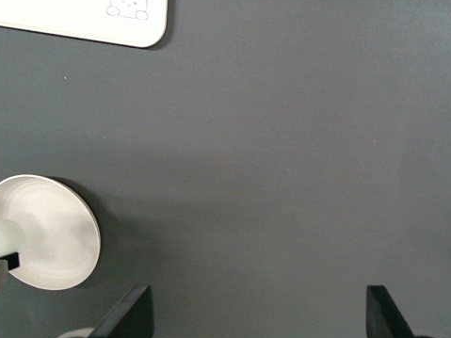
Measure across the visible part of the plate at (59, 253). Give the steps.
Actual span ≈ 19.9 cm
Opposite edges: (13, 176), (75, 284)
Span in pixels = sqrt((75 - 13)^2 + (284 - 176)^2) = 125 px
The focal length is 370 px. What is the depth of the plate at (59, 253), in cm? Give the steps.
Distance = focal length * actual span / span in pixels = 370 * 19.9 / 125 = 58.9 cm
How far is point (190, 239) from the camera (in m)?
0.575
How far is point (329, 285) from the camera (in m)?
0.569
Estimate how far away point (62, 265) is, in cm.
60.8
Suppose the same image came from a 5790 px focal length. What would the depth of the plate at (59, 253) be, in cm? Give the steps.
Distance = focal length * actual span / span in pixels = 5790 * 19.9 / 125 = 921.8 cm
